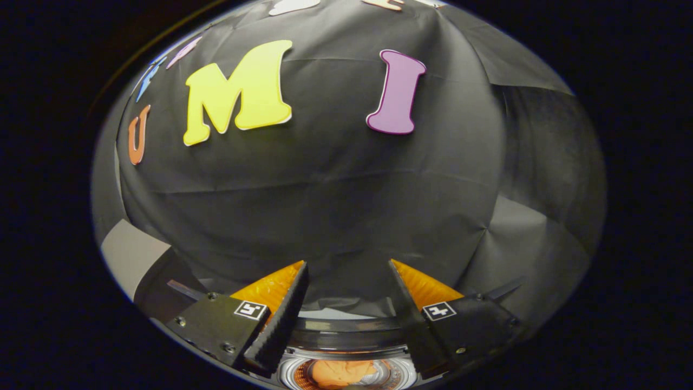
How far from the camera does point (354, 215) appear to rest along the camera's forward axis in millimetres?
537

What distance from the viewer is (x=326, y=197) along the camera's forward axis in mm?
488

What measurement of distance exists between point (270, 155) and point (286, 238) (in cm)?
31.4

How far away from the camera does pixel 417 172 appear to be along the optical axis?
0.492 m

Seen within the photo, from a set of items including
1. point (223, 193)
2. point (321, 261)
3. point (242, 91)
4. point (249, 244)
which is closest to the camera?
point (242, 91)

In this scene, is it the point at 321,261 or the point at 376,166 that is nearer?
the point at 376,166

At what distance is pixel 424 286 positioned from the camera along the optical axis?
0.095 m

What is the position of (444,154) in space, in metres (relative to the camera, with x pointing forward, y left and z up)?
(0.441, -0.272, 0.145)

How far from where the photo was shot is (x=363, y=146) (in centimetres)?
43.4

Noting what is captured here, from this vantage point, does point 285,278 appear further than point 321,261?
No

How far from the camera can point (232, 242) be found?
1.700 ft

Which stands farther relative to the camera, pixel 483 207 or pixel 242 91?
pixel 483 207

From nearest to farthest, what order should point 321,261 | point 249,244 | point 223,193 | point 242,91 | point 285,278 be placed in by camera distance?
point 285,278, point 242,91, point 223,193, point 249,244, point 321,261

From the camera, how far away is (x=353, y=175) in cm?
47.1

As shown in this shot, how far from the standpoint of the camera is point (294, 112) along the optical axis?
1.144 feet

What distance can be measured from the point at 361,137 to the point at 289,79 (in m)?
0.257

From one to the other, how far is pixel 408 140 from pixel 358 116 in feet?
0.530

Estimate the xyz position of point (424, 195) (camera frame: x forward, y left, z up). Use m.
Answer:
(0.511, -0.226, 0.006)

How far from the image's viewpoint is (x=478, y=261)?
43.3 cm

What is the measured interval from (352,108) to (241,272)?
0.860 m

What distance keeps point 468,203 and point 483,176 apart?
10.6cm

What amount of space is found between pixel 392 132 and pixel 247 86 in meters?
0.407

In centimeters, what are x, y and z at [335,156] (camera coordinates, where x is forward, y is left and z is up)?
(43.3, 3.9, 12.1)
